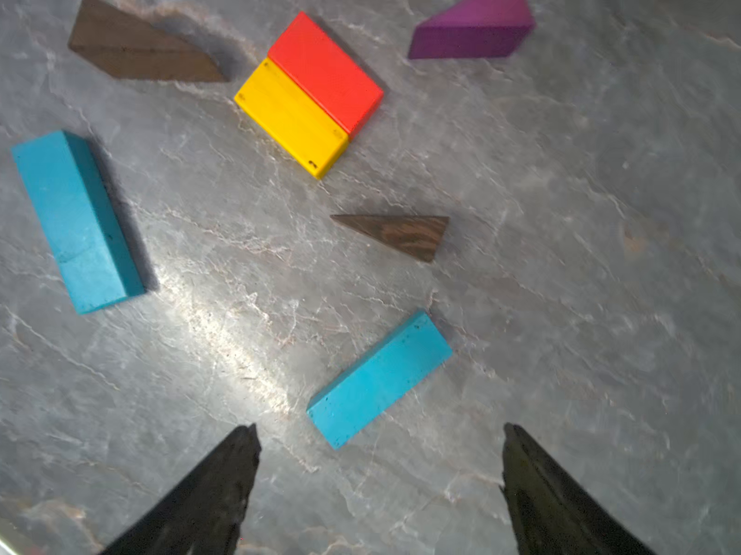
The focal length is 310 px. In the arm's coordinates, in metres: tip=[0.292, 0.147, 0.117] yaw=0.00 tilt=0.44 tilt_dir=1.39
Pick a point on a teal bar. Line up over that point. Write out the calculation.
Teal bar: pixel (395, 365)
Where the gripper would land: (360, 355)
Gap right in the picture ≈ 0.020 m
Gap up in the picture ≈ -0.004 m
Picture right, in the arm's axes = (cos(yaw), sin(yaw)) = (cos(0.00), sin(0.00)) = (1.000, 0.000)
Picture up, in the arm's axes = (-sin(yaw), cos(yaw)) = (0.000, 1.000)
Move = gap right × picture right + gap up × picture up = 0.020 × (1.000, 0.000) + (-0.004) × (0.000, 1.000) = (0.020, -0.004) m
New position = tip + move = (0.292, 0.147) + (0.020, -0.004) = (0.312, 0.143) m
Distance to move = √(0.020² + (-0.004)²) = 0.02040 m
Lined up before moving (within 0.02 m)? 0.02040 ≥ 0.02, so no
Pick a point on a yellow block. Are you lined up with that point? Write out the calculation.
Yellow block: pixel (272, 99)
Where the gripper would land: (360, 355)
Gap right in the picture ≈ -0.050 m
Gap up in the picture ≈ 0.137 m
Picture right, in the arm's axes = (cos(yaw), sin(yaw)) = (cos(0.00), sin(0.00)) = (1.000, 0.000)
Picture up, in the arm's axes = (-sin(yaw), cos(yaw)) = (0.000, 1.000)
Move = gap right × picture right + gap up × picture up = -0.050 × (1.000, 0.000) + 0.137 × (0.000, 1.000) = (-0.050, 0.137) m
New position = tip + move = (0.292, 0.147) + (-0.050, 0.137) = (0.242, 0.284) m
Distance to move = √((-0.050)² + 0.137²) = 0.146 m
Lined up (within 0.02 m)? 0.146 ≥ 0.02, so no
